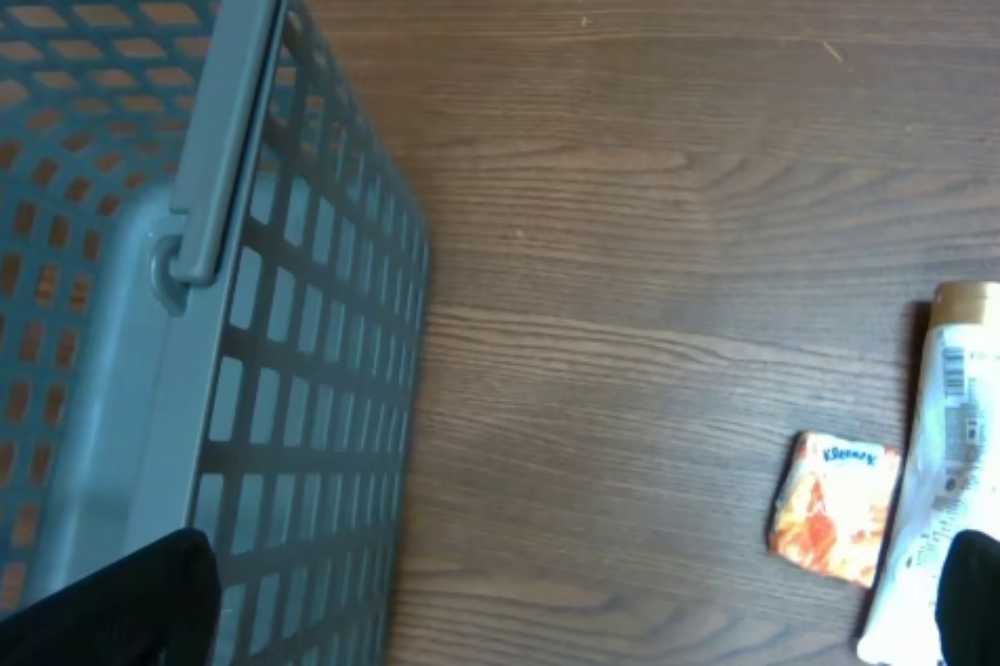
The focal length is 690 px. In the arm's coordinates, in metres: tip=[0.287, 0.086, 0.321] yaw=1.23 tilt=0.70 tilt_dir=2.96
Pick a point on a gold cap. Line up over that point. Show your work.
Gold cap: at (988, 303)
Spot straight below the gripper: (639, 511)
Error right in the image ≈ 0.189 m
Error up in the image ≈ 0.110 m
Image right, in the arm's axes = (cos(yaw), sin(yaw)) = (cos(1.23), sin(1.23)) = (0.334, 0.942)
Image up, in the arm's axes = (-sin(yaw), cos(yaw)) = (-0.942, 0.334)
Move = error right · image right + error up · image up = 0.189 · (0.334, 0.942) + 0.110 · (-0.942, 0.334) = (-0.040, 0.215) m
Target = tip + move = (0.287, 0.086) + (-0.040, 0.215) = (0.247, 0.301) m
Distance to move = √((-0.040)² + 0.215²) = 0.219 m
Lined up already (within 0.02 m)? 0.219 ≥ 0.02, so no
